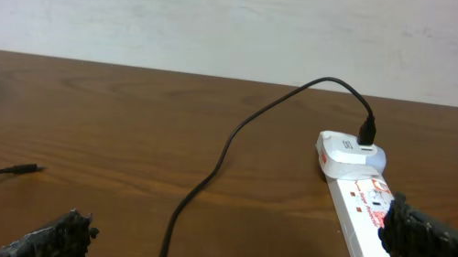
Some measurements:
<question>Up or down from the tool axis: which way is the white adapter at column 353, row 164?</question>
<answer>Down.</answer>
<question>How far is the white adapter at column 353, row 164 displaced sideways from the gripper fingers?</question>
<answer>0.136m to the right.</answer>
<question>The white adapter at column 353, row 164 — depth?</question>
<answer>0.324m.</answer>
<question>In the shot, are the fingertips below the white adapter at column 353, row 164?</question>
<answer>Yes.</answer>
